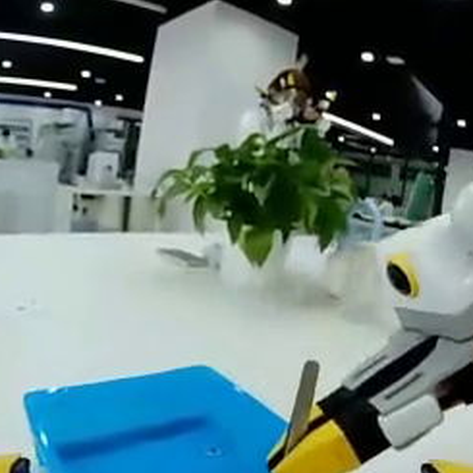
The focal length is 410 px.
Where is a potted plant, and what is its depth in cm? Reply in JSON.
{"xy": [277, 188], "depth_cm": 71.0}
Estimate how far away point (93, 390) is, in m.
0.289
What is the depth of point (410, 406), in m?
0.186
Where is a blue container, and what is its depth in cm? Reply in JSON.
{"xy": [143, 454], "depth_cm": 29.3}
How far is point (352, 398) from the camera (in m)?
0.231
